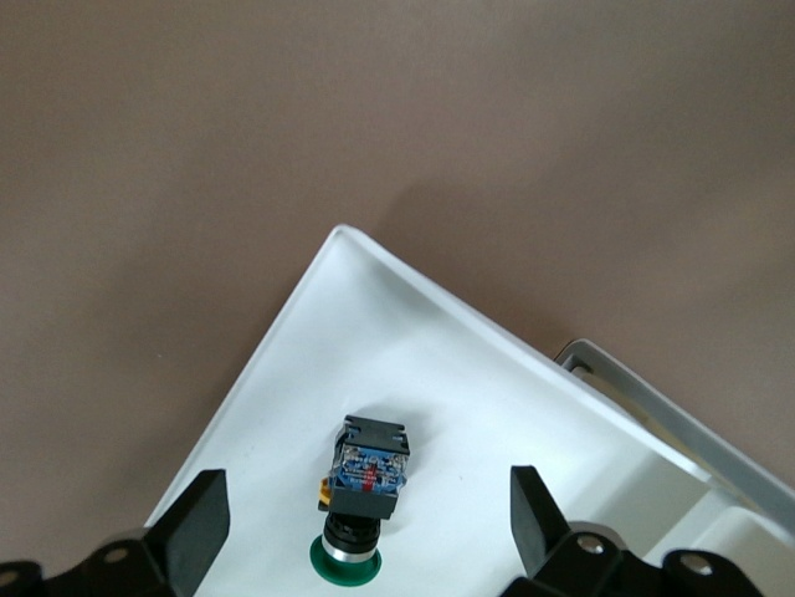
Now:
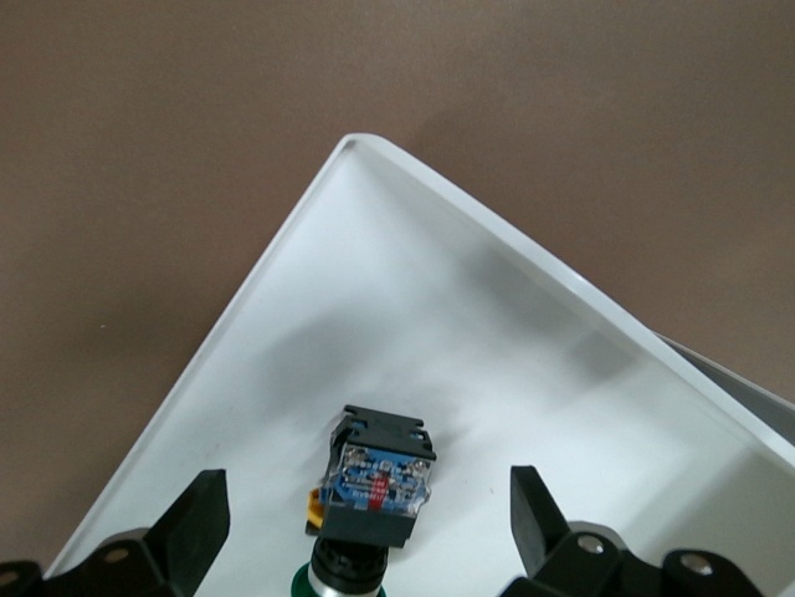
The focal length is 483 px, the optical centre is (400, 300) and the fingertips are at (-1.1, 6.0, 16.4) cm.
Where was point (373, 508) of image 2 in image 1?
[365, 490]
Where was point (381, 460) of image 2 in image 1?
[370, 456]
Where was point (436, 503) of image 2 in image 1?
[418, 487]
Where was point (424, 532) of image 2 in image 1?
[410, 510]
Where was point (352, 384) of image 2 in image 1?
[350, 400]
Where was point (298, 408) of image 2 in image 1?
[310, 419]
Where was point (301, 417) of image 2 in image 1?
[312, 425]
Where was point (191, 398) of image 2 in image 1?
[233, 414]
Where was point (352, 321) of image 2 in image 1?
[347, 355]
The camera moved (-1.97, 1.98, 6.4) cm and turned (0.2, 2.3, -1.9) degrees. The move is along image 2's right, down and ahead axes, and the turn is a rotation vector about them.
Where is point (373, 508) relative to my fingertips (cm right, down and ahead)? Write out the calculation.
Match in image 1: (365, 490)
Lens distortion: small
With the camera's turn undone = (365, 490) rotated by (-0.2, -2.3, 1.9) degrees = (339, 491)
Disparity in x = 339 - 373 = -34 px
Pixels from centre = 339 - 400 = -61 px
Depth = (focal length * move right - pixels from centre * move ahead) / disparity = (483 * (-1.97) - (-61) * 6.4) / (-34) = (-951.51 - (-390.4)) / (-34) = -561.11 / (-34) = 16.5 cm
Right of the camera = (x - centre x) * depth / focal length = (373 - 400) * 16.5 / 483 = -0.9 cm
Down from the camera = (y - centre y) * depth / focal length = (508 - 300) * 16.5 / 483 = 7.1 cm
Offset = (right, down, depth) - fingertips = (-0.9, 7.1, 16.5) - (-1.1, 6.0, 16.4) = (0.2, 1.1, 0.1) cm
If I closed now, would that point be between the fingertips? maybe
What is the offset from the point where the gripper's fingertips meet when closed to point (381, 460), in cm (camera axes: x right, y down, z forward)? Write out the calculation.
Match in image 1: (370, 456)
Lens distortion: small
With the camera's turn undone = (370, 456) rotated by (-0.2, -2.3, 1.9) degrees = (345, 457)
Disparity in x = 345 - 381 = -36 px
Pixels from centre = 345 - 400 = -55 px
Depth = (focal length * move right - pixels from centre * move ahead) / disparity = (483 * (-1.97) - (-55) * 6.4) / (-36) = (-951.51 - (-352)) / (-36) = -599.51 / (-36) = 16.7 cm
Right of the camera = (x - centre x) * depth / focal length = (381 - 400) * 16.7 / 483 = -0.7 cm
Down from the camera = (y - centre y) * depth / focal length = (460 - 300) * 16.7 / 483 = 5.5 cm
Offset = (right, down, depth) - fingertips = (-0.7, 5.5, 16.7) - (-1.1, 6.0, 16.4) = (0.4, -0.5, 0.3) cm
If I closed now, would that point be between the fingertips? yes
